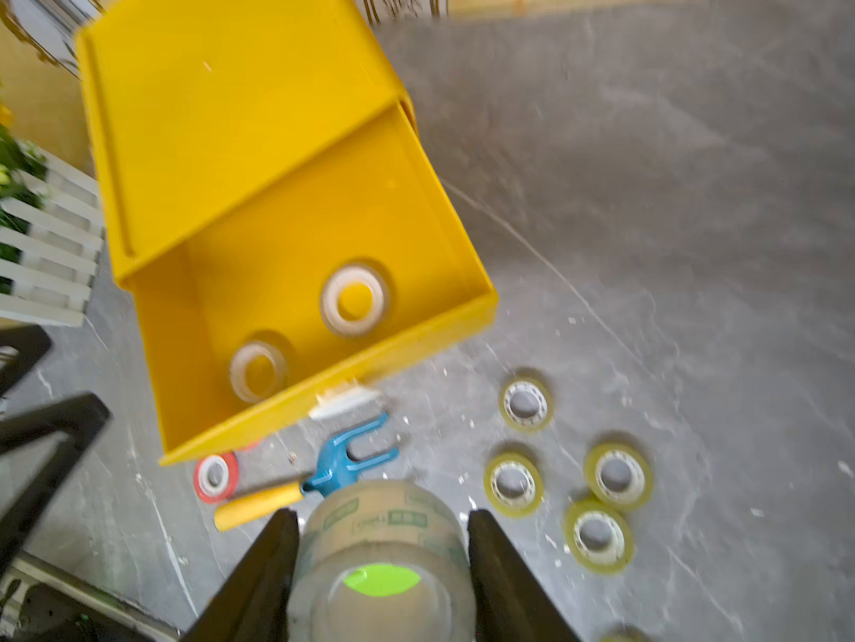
I'd like to know the width of the yellow-green tape roll at (606,558). Measure in inches. A rough figure will do.
2
between the yellow-green tape roll at (606,558) and the yellow drawer which is further from camera
yellow-green tape roll
